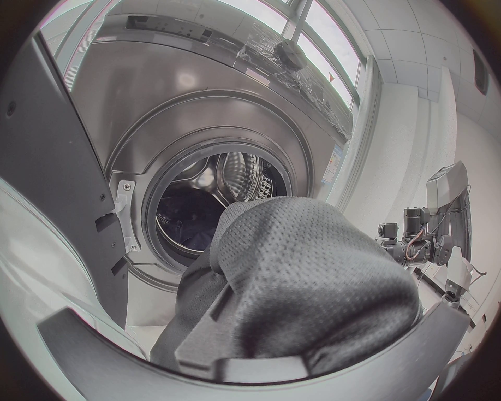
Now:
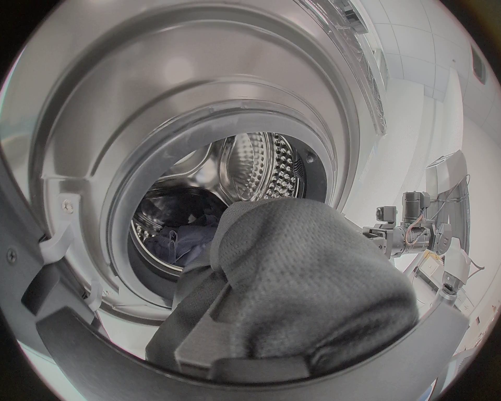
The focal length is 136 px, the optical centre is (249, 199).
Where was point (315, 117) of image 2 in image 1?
[260, 138]
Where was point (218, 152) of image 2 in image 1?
[215, 163]
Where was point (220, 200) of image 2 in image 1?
[217, 201]
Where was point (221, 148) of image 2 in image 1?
[217, 160]
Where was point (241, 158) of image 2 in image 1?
[235, 168]
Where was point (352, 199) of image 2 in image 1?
[320, 194]
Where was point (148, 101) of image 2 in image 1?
[173, 142]
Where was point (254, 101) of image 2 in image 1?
[218, 138]
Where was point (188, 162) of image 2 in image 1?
[191, 170]
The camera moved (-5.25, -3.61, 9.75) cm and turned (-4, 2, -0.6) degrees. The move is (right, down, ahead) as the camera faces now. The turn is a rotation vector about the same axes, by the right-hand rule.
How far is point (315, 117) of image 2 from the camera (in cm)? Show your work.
Match in image 1: (260, 138)
Lens distortion: too large to triangulate
Depth by eye ≈ 11.3 cm
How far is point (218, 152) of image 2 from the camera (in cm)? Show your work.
Match in image 1: (215, 163)
Lens distortion: small
With the camera's turn undone = (215, 163) rotated by (4, -2, 0.6) degrees = (210, 152)
Parallax in x = 210 − 218 = -8 px, too small to triangulate
Depth by eye ≈ 35.7 cm
